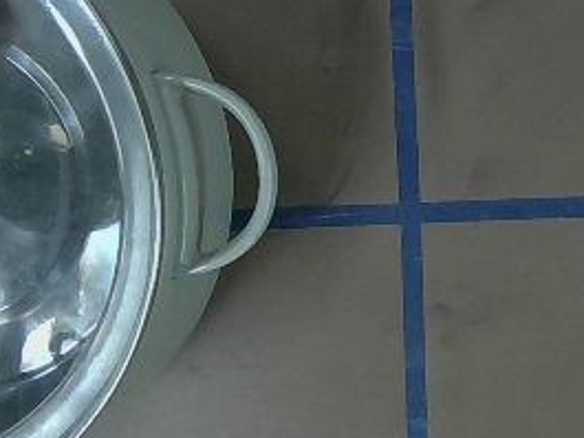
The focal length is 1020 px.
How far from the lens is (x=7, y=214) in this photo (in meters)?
0.45

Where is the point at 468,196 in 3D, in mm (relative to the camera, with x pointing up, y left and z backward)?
(11, -83, -474)

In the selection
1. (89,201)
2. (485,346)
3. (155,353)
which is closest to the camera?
(155,353)

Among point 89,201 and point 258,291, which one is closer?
point 89,201

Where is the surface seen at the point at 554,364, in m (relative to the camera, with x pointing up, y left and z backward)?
(-0.070, -0.126, -0.480)

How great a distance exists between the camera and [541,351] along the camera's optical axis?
1.574ft

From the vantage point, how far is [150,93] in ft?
1.22

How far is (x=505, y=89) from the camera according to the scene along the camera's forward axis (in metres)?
0.47

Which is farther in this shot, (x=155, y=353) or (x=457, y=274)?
(x=457, y=274)

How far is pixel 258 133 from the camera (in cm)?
38.2

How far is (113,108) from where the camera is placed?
36.1cm

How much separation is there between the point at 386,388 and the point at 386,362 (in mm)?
13

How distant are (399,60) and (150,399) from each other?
0.20 m

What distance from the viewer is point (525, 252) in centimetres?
47.4

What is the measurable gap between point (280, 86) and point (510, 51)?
0.11m

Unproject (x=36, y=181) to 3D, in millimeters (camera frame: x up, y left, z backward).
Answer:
(16, 106, -449)

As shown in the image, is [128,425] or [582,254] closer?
[582,254]

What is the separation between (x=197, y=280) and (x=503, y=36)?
181 millimetres

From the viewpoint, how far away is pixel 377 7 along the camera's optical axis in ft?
1.53

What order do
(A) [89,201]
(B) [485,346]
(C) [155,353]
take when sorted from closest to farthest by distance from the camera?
(C) [155,353], (A) [89,201], (B) [485,346]

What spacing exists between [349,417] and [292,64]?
0.17m

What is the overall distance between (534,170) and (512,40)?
6.1 cm

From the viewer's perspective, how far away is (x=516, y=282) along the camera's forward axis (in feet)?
1.56
